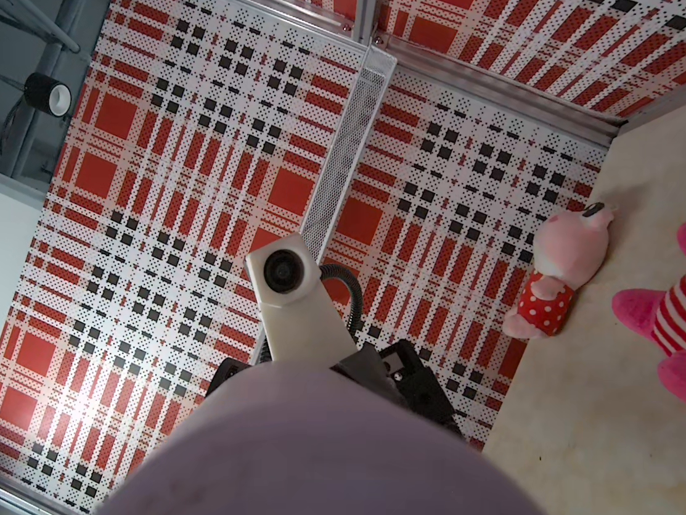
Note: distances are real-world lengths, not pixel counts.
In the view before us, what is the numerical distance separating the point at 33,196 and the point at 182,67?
40.1 cm

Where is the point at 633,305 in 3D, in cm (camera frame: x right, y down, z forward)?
(26.6, 4.4, 42.0)

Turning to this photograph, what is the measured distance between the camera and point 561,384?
60.6 cm

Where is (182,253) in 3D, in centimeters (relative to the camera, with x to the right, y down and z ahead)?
(-31.3, -0.6, 77.2)

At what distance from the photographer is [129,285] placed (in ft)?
2.507

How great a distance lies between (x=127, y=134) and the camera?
2.535 ft

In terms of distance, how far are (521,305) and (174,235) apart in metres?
0.609

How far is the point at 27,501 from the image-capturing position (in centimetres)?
73.4

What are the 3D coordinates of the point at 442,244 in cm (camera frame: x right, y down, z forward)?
(18.0, -1.9, 80.7)

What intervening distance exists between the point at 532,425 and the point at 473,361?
0.589 feet

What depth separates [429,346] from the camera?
0.798 meters

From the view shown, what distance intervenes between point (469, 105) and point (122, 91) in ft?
2.150

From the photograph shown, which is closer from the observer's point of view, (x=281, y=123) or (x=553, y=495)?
(x=553, y=495)

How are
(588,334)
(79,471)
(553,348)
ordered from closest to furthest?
(588,334), (553,348), (79,471)

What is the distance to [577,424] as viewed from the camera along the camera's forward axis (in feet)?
1.767

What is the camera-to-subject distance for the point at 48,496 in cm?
74.0

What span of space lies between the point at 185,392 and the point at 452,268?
558 millimetres

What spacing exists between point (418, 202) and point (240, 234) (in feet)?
1.116

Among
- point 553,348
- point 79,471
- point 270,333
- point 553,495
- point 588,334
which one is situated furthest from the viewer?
point 79,471

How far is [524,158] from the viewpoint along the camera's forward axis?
82.1 cm

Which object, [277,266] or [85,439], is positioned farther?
[85,439]

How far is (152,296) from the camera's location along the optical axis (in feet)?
2.512
